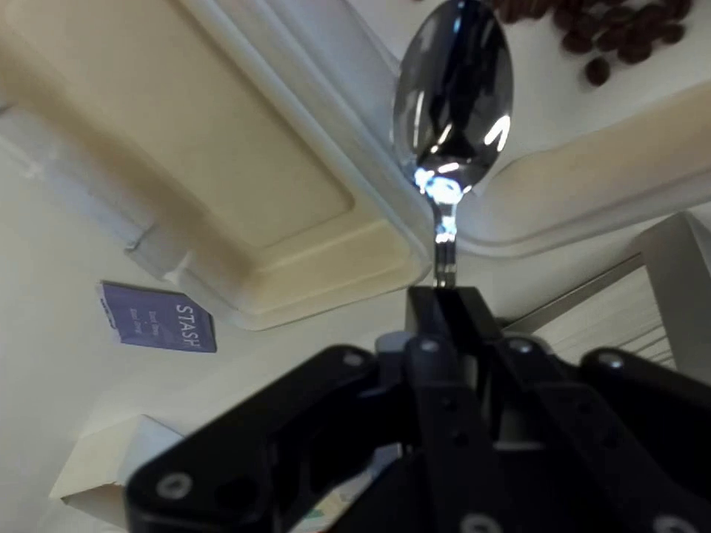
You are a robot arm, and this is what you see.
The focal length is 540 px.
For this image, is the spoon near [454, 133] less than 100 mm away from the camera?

no

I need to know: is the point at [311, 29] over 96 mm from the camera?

yes

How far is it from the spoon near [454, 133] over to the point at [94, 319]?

Roughly 341 mm in a straight line.

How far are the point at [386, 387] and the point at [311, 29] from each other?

About 157 mm.

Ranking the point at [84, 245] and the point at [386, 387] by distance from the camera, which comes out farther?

It's the point at [84, 245].

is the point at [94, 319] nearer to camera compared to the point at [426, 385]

no

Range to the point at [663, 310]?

239 mm.

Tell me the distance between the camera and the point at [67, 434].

Maybe 579 mm.

